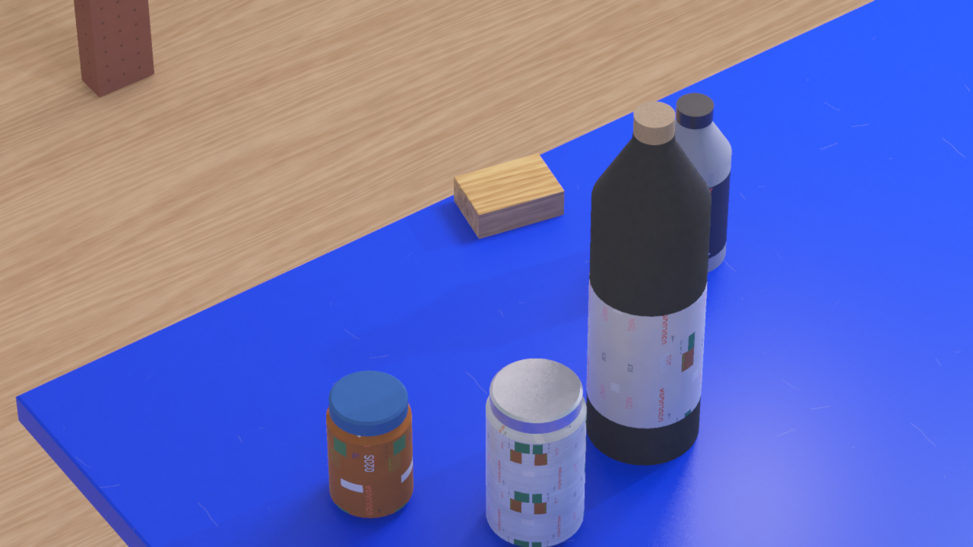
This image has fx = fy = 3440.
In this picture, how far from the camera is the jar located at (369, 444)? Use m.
2.53 meters.

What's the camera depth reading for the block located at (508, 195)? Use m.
2.83 meters.

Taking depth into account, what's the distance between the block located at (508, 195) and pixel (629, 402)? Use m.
0.30 meters.

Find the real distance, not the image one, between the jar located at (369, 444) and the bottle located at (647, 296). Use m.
0.23 meters.

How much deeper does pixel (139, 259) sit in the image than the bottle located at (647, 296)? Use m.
1.29 meters.

